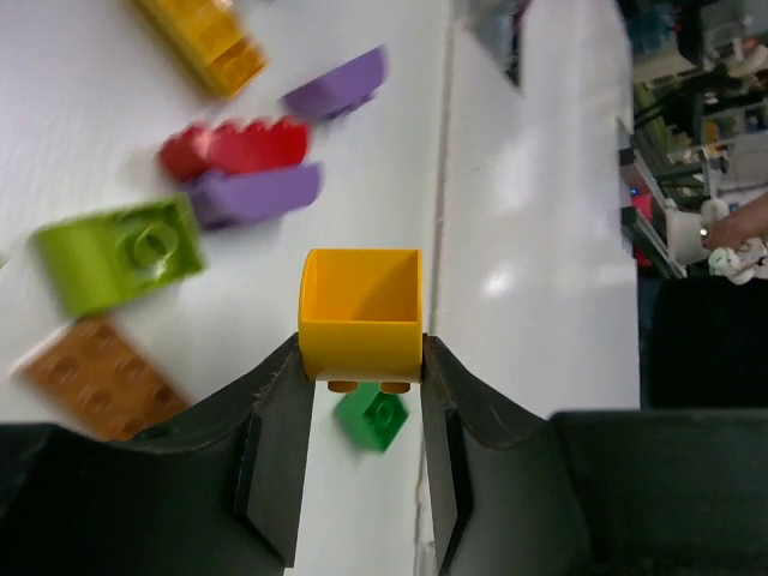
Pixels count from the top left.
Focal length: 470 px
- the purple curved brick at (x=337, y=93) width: 0.9 in.
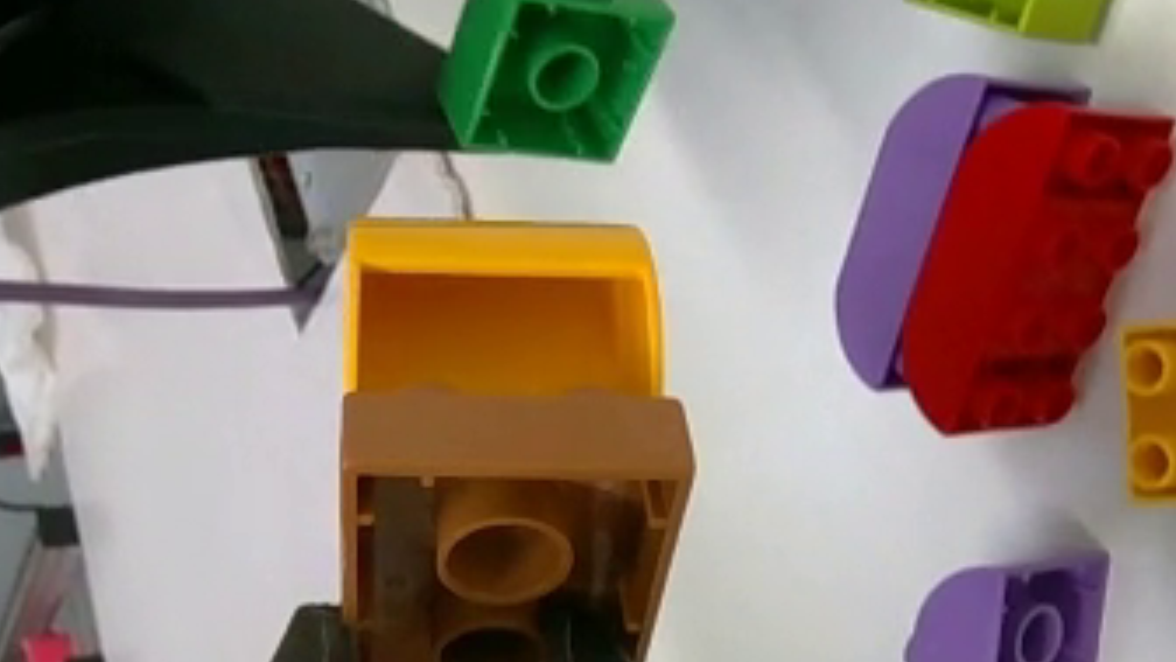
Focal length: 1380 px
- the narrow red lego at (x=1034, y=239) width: 1.4 in.
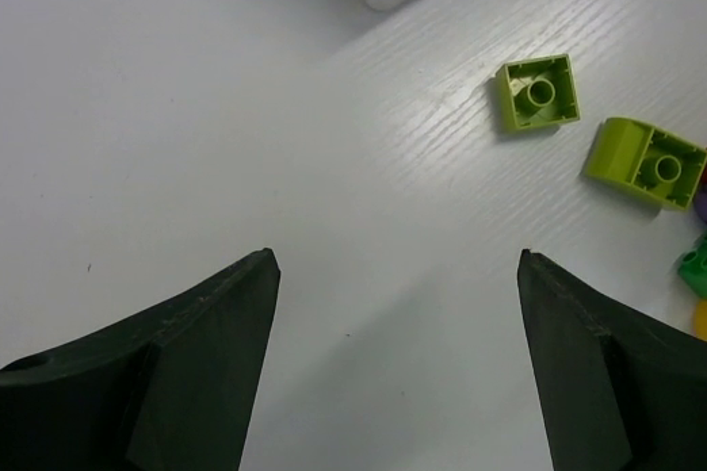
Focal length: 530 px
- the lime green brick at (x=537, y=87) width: 1.4 in.
